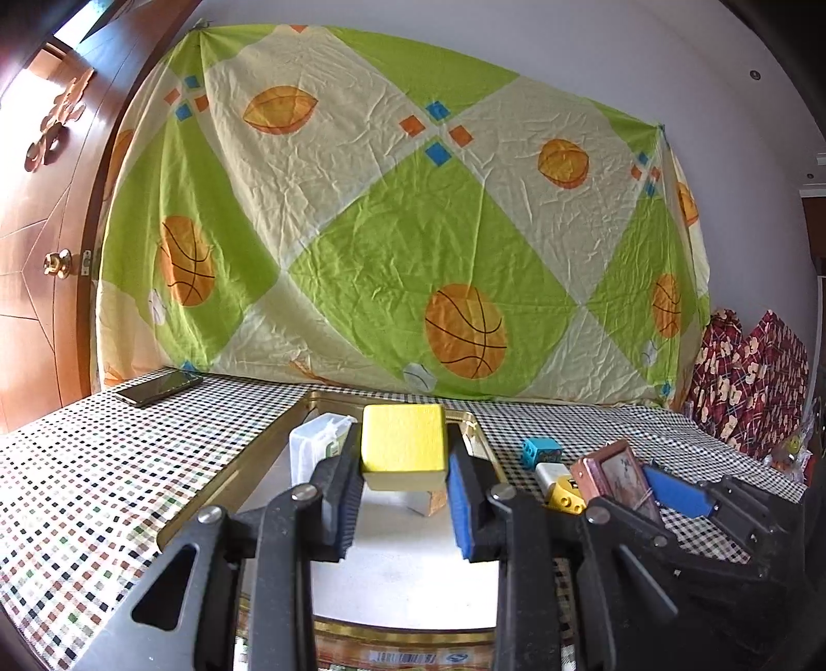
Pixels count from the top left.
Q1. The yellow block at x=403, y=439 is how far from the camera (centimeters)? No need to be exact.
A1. 10 cm

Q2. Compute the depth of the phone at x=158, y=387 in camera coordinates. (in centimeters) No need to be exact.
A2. 38 cm

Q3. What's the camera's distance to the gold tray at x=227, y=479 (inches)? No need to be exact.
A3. 7 in

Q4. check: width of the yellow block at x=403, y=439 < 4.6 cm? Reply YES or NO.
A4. YES

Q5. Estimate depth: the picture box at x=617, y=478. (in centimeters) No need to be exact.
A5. 13 cm

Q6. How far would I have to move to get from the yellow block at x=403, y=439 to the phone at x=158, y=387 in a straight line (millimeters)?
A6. 473 mm

